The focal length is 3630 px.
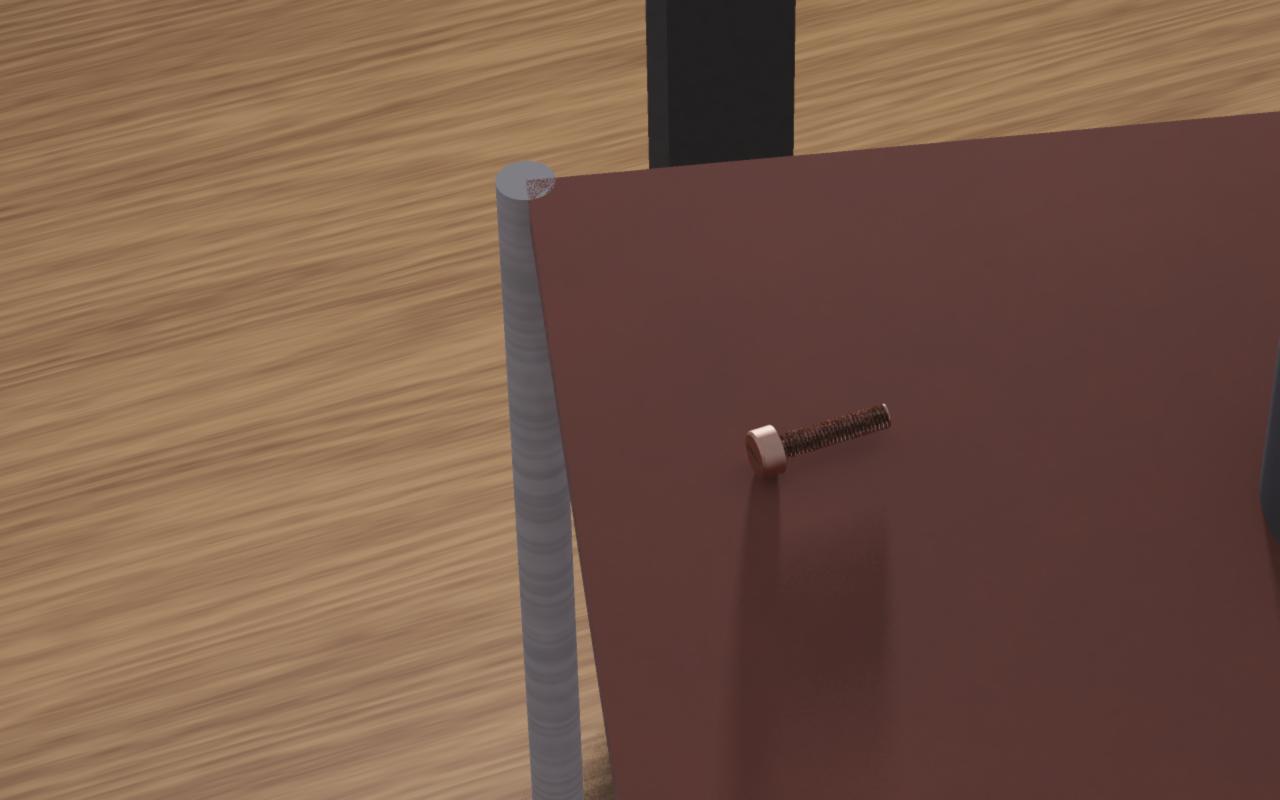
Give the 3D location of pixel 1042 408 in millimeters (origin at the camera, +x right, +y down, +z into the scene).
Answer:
(78, 2, 703)

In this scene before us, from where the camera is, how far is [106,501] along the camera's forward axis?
265.0 centimetres

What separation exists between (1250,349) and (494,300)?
6.890ft

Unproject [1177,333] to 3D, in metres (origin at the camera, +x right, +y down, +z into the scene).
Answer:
(0.106, -0.013, 0.718)

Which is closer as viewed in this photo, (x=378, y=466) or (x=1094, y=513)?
(x=1094, y=513)

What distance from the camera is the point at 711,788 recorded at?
636mm

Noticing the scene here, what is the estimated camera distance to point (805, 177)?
755mm

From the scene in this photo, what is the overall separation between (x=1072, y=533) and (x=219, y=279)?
218.7 cm

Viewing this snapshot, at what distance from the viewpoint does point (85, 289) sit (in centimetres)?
281.9

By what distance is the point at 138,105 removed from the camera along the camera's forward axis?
298.1 cm

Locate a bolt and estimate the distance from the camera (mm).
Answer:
(809, 438), 689 mm

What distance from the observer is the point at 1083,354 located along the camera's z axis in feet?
2.34

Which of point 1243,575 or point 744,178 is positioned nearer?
point 1243,575

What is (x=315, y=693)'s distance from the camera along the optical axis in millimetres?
2511

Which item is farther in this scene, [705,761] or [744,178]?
[744,178]

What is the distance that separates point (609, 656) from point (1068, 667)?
3.26 inches

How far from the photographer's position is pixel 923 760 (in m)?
0.64

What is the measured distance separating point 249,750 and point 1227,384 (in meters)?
1.82
